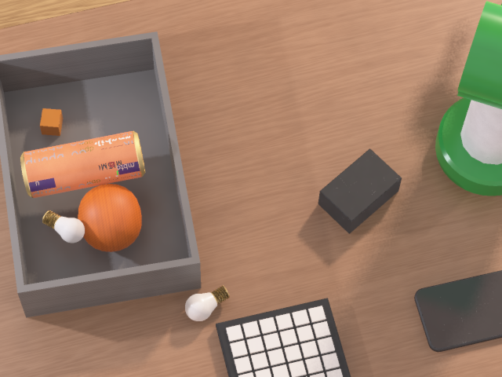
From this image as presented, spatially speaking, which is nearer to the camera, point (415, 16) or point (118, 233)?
point (118, 233)

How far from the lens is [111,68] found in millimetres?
1740

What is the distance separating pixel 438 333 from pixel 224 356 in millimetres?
241

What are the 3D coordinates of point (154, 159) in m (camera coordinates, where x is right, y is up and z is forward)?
(-0.114, 0.034, 1.706)

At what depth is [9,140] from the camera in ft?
5.606

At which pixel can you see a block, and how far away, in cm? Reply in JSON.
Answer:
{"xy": [51, 122], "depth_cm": 170.0}

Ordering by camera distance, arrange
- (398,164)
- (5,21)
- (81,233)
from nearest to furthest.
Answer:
(81,233) < (398,164) < (5,21)

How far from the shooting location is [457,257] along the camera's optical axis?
5.452 ft

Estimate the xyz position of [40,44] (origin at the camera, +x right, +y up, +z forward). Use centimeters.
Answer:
(-26.0, 17.8, 177.6)

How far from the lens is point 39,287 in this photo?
1.556 meters

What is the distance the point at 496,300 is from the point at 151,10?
558mm

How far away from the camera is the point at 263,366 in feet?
5.192

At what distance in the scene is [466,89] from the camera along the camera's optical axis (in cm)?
144.4

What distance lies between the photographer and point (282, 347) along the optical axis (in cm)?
159.5

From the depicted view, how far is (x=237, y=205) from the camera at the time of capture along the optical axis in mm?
1685

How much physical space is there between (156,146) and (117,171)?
4.49 inches

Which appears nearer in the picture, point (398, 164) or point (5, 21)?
point (398, 164)

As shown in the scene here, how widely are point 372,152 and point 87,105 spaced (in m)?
0.349

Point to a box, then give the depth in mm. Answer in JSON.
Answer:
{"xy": [359, 191], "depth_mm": 1655}
